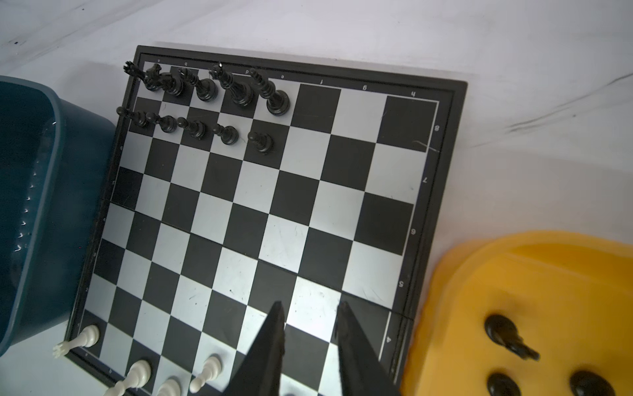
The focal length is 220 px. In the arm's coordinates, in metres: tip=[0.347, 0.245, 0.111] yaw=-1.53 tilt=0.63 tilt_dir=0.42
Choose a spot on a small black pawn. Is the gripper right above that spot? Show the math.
Small black pawn: pixel (227, 132)
Where the gripper would land: (332, 269)
Offset right in the image ~ -0.086 m
Offset up in the image ~ 0.105 m
Image right, in the arm's axes = (cos(yaw), sin(yaw)) = (cos(-1.53), sin(-1.53)) = (0.041, -0.999)
Image up, in the arm's axes = (-sin(yaw), cos(yaw)) = (0.999, 0.041)
Move = offset right * image right + offset up * image up = -0.086 * (0.041, -0.999) + 0.105 * (0.999, 0.041) = (0.101, 0.090) m
Target = tip + move = (0.347, 0.245) + (0.101, 0.090) = (0.448, 0.335) m
Length of the move = sqrt(0.101**2 + 0.090**2) = 0.135 m
Lined up (within 0.02 m)? 0.135 >= 0.02, so no
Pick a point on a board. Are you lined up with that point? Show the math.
Board: pixel (227, 228)
Where the gripper would land: (332, 269)
Offset right in the image ~ -0.092 m
Offset up in the image ~ 0.028 m
Image right, in the arm's axes = (cos(yaw), sin(yaw)) = (cos(-1.53), sin(-1.53)) = (0.041, -0.999)
Image up, in the arm's axes = (-sin(yaw), cos(yaw)) = (0.999, 0.041)
Move = offset right * image right + offset up * image up = -0.092 * (0.041, -0.999) + 0.028 * (0.999, 0.041) = (0.024, 0.093) m
Target = tip + move = (0.347, 0.245) + (0.024, 0.093) = (0.371, 0.338) m
Length of the move = sqrt(0.024**2 + 0.093**2) = 0.096 m
Lined up (within 0.02 m)? 0.096 >= 0.02, so no
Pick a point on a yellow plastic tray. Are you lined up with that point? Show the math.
Yellow plastic tray: pixel (555, 279)
Where the gripper would land: (332, 269)
Offset right in the image ~ 0.147 m
Offset up in the image ~ -0.003 m
Image right, in the arm's axes = (cos(yaw), sin(yaw)) = (cos(-1.53), sin(-1.53)) = (0.041, -0.999)
Image up, in the arm's axes = (-sin(yaw), cos(yaw)) = (0.999, 0.041)
Move = offset right * image right + offset up * image up = 0.147 * (0.041, -0.999) + (-0.003) * (0.999, 0.041) = (0.003, -0.147) m
Target = tip + move = (0.347, 0.245) + (0.003, -0.147) = (0.350, 0.098) m
Length of the move = sqrt(0.003**2 + (-0.147)**2) = 0.147 m
Lined up (within 0.02 m)? 0.147 >= 0.02, so no
